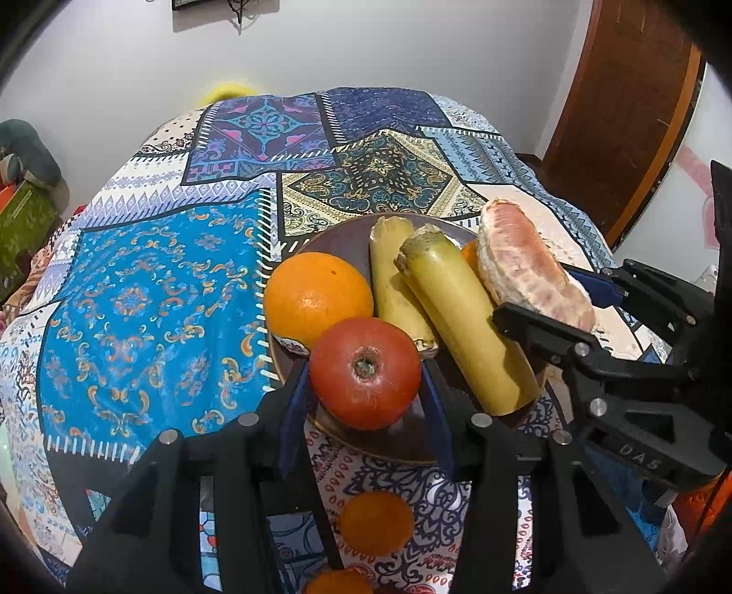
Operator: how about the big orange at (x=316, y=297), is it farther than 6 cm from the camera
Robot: yes
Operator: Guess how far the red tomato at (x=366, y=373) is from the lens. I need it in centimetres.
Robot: 9.9 cm
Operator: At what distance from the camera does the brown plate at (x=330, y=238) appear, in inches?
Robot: 8.4 in
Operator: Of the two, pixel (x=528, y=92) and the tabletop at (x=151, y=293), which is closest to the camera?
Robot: the tabletop at (x=151, y=293)
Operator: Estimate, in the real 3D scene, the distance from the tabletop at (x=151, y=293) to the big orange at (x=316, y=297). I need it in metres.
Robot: 0.150 m
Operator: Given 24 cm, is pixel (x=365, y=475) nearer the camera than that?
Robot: yes
